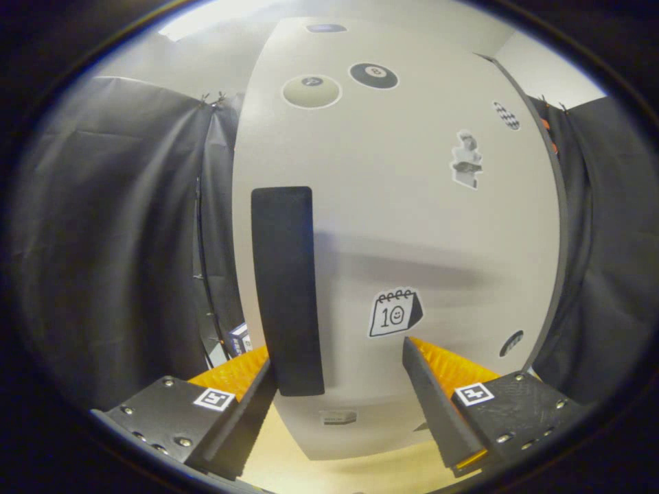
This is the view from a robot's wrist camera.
Report the depth value at the small blue-and-white box at 239,338. I need it in inches. Leave out the unit.
19.4
Depth of pixel 191,163 from the viewer? I need it in inches. Leave out the unit.
29.3
How far does the camera sit from pixel 212,326? I need it in inches. Leave out the unit.
31.1
How far is pixel 448,408 away from pixel 212,326? I need it in inches. Leave out the unit.
37.7
Which sits closer to the camera, pixel 189,221 or pixel 157,292, in this frame?
pixel 157,292
Guess how far pixel 204,199 is from the lens. I need it in inches. Leave out the unit.
31.1
Is pixel 210,361 nearer than 44 inches to the camera or not? (Y/N)
Y
How far from the camera would you say pixel 448,408 is? I need it in inches. Leave out the unit.
2.2
